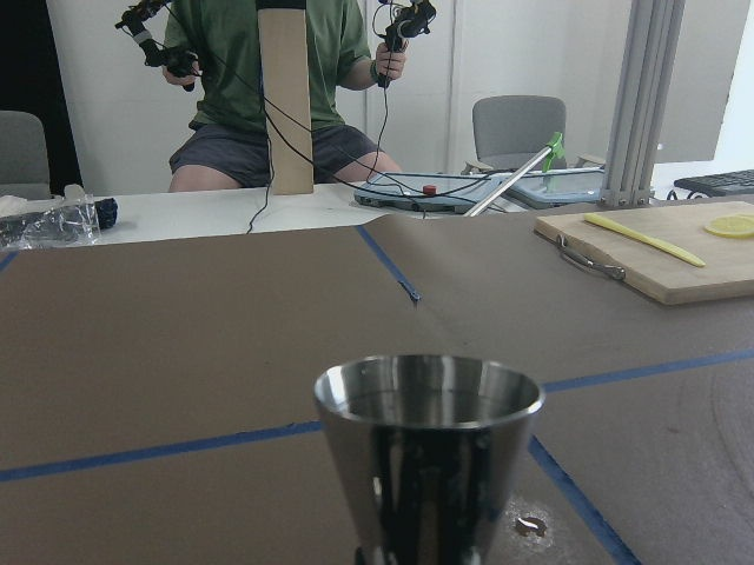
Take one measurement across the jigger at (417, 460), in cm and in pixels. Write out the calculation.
True size ≈ 5.7 cm
Edges: (333, 460), (518, 460)
Size in pixels = 518 - 333 = 185 px
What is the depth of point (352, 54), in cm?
159.6
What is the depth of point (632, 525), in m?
0.267
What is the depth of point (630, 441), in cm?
32.3
